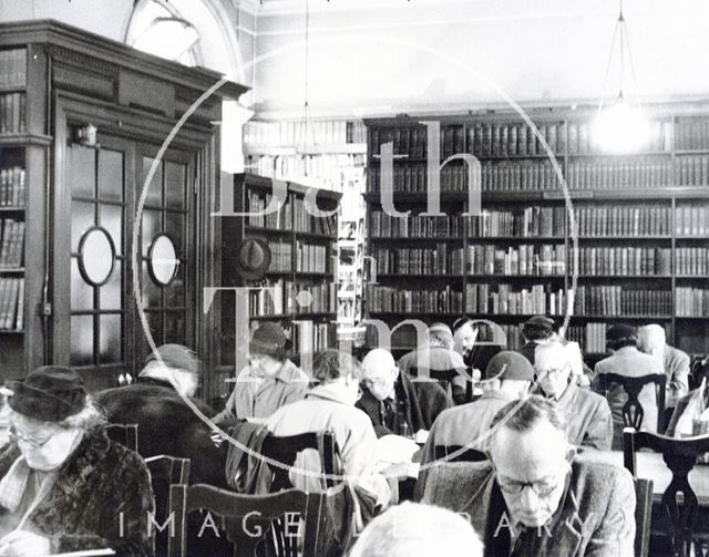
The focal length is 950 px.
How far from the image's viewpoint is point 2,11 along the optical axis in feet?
20.1

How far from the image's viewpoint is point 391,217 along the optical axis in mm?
9125

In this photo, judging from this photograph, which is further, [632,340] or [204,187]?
[204,187]

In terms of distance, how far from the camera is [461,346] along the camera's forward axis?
7832 millimetres

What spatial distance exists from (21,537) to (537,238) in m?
6.89

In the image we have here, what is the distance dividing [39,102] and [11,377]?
1603 mm

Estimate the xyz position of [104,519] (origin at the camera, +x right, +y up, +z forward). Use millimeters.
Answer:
(-661, -639, 2510)

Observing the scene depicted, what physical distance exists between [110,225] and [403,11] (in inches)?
177

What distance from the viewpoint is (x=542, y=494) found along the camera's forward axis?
7.38 ft

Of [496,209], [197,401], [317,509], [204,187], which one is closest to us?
[317,509]

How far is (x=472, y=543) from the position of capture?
1274 mm

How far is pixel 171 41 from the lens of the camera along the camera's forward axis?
29.1 feet

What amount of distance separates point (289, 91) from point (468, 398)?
17.0 ft

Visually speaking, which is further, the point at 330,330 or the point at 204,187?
the point at 330,330

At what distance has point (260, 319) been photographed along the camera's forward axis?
8047 mm

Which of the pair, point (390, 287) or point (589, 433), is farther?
point (390, 287)

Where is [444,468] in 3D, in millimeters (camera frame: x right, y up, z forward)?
(237, -500, 2486)

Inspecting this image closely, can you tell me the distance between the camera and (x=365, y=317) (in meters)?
9.25

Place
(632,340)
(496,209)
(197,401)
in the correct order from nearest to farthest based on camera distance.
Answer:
(197,401) < (632,340) < (496,209)

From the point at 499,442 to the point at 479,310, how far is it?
6.55 meters

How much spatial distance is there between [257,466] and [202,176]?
4.12 metres

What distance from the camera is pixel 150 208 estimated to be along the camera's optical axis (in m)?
6.60

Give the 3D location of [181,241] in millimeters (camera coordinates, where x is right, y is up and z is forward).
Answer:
(-1281, 270, 7008)
